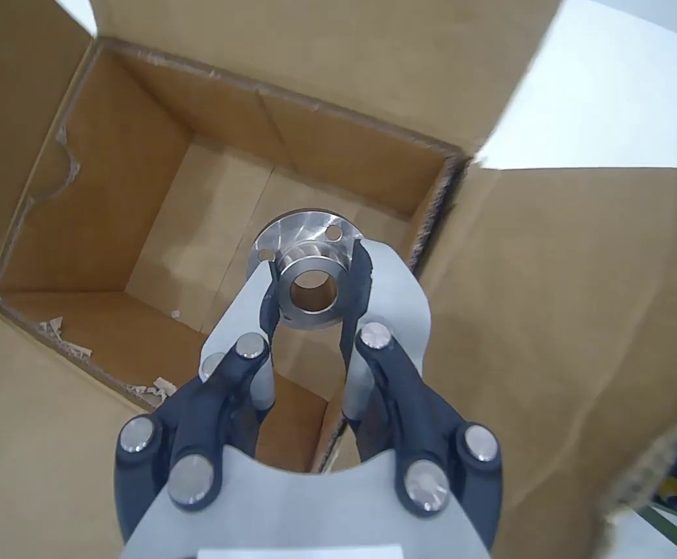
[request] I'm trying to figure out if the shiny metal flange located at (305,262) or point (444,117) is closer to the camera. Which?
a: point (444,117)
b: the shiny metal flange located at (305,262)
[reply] b
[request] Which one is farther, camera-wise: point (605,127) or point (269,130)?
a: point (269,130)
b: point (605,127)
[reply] b
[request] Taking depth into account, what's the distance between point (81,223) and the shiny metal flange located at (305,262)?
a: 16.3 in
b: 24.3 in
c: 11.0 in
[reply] c
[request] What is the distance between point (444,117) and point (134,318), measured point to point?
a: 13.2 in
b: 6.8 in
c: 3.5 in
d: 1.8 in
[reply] a
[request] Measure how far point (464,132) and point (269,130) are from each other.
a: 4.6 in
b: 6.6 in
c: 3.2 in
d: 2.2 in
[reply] b
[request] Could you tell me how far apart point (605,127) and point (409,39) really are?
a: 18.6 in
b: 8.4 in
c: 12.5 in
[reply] c
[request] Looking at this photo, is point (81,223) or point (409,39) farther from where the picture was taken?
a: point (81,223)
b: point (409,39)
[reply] a
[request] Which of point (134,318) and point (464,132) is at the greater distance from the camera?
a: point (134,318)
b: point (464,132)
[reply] a
